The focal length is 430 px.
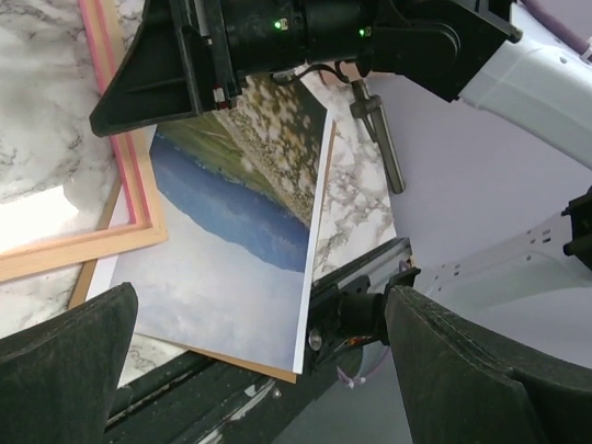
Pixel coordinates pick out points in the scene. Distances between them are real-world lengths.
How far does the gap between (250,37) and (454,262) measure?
357 millimetres

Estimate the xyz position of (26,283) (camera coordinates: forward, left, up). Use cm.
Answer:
(29.8, 19.3, -4.4)

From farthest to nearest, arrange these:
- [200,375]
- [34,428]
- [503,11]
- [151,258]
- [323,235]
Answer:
[323,235], [200,375], [151,258], [503,11], [34,428]

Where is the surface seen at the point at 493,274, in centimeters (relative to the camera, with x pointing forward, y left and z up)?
(46.9, -21.5, -5.7)

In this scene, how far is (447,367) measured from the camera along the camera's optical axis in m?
0.095

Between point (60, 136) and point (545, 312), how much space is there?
2.501 feet

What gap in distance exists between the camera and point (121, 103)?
0.939 ft

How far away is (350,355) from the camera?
65.2 centimetres

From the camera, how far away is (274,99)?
56.8cm

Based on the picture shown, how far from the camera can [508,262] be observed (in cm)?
45.9

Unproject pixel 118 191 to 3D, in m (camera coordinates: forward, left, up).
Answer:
(0.365, 0.152, 0.026)

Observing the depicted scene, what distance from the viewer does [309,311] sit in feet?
1.878

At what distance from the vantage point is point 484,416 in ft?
0.259

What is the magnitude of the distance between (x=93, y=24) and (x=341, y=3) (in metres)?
0.213

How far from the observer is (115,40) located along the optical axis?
0.371m

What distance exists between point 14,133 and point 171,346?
219 millimetres

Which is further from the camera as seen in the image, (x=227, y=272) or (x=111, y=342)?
(x=227, y=272)

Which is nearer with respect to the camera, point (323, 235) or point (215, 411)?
point (215, 411)

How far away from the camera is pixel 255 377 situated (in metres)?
0.482

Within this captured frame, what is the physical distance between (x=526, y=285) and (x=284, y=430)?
0.319 metres

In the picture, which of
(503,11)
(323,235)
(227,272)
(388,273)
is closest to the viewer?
(503,11)

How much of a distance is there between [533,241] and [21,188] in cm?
46.7

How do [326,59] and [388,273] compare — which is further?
[388,273]
